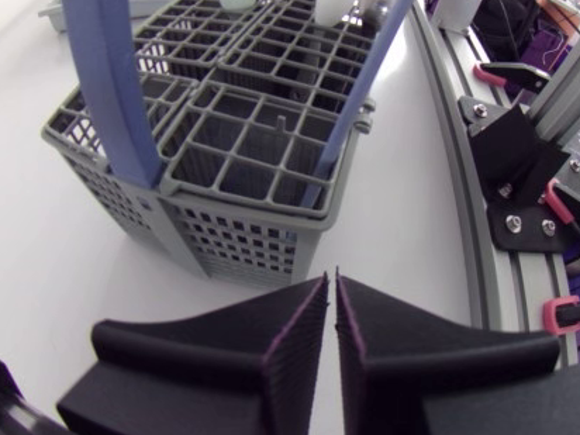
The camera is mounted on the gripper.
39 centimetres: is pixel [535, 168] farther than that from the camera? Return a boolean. False
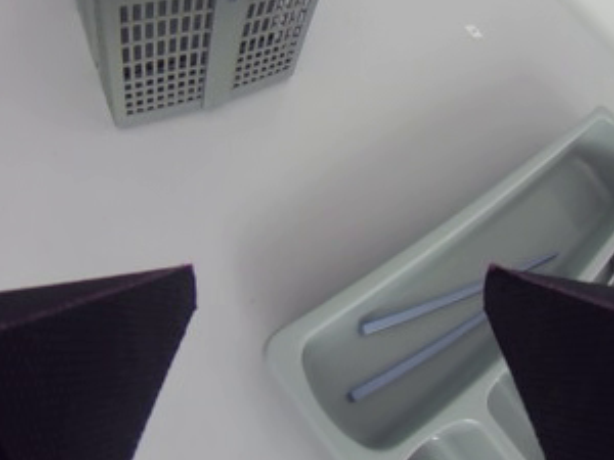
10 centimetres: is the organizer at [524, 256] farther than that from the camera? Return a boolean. True
